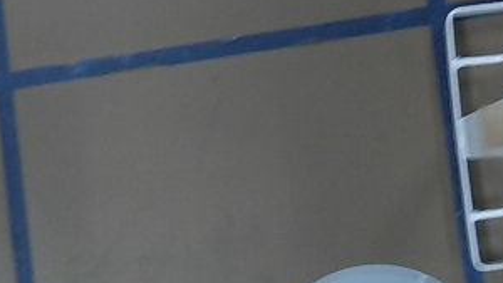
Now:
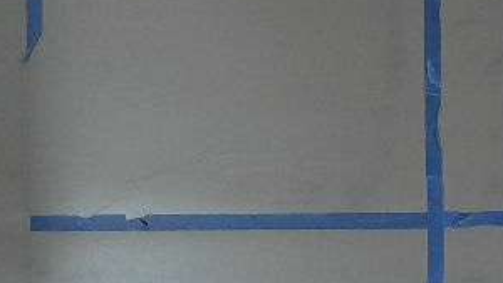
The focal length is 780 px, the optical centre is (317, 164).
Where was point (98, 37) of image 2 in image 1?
out of view
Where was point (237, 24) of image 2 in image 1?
out of view
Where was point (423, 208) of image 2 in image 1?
out of view
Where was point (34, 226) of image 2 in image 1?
out of view
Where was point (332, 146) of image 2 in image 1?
out of view
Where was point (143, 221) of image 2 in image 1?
out of view
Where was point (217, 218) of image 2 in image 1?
out of view
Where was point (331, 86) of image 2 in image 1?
out of view
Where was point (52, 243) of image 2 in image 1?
out of view
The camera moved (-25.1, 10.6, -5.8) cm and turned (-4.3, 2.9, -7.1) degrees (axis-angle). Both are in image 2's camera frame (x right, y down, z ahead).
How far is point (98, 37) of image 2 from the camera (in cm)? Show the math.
Match in image 1: out of view, so can't triangulate
Depth by eye ~ 47.6 cm
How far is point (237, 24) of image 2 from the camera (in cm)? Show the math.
Match in image 1: out of view, so can't triangulate
Depth by eye ~ 47.3 cm
